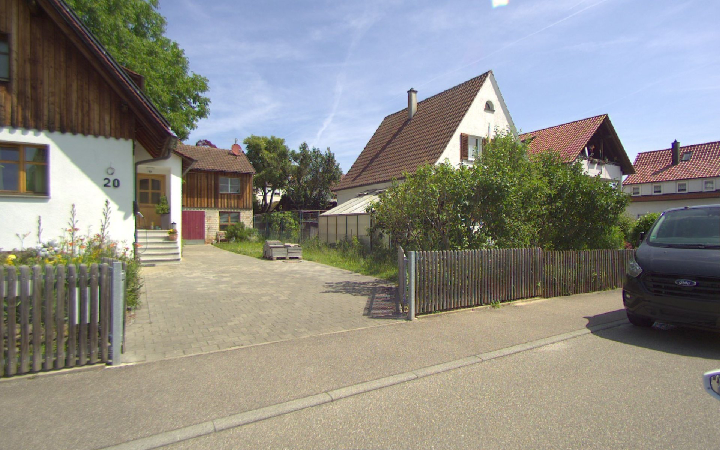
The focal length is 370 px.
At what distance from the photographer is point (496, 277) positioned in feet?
24.1

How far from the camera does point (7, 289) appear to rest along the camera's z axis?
11.4 ft

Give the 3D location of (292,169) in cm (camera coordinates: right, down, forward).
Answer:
(-564, -449, 2971)

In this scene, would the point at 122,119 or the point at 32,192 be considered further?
the point at 122,119

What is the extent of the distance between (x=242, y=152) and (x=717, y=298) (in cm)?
2878

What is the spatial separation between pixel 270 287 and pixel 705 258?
24.5 ft

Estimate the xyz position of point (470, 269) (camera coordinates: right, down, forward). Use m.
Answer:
(2.04, 0.76, 6.96)

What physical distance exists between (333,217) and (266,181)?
1299cm

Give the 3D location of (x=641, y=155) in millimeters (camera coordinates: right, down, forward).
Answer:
(29041, -7270, 38478)

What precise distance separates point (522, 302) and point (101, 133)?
1150 cm

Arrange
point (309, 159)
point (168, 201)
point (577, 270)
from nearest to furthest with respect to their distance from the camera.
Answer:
point (577, 270), point (168, 201), point (309, 159)

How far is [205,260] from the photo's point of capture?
41.7 ft

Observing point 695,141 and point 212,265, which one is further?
point 695,141

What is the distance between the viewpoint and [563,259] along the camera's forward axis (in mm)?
8591

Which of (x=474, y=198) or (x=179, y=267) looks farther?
(x=179, y=267)

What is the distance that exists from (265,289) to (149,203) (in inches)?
348

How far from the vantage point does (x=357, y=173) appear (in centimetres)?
2279

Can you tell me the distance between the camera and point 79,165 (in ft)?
32.7

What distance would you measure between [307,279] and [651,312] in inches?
276

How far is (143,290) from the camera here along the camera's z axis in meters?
7.69

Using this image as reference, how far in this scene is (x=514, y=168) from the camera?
951 centimetres

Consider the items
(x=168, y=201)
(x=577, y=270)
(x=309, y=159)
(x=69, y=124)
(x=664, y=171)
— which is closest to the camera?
(x=577, y=270)

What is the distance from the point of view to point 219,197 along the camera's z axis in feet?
84.8
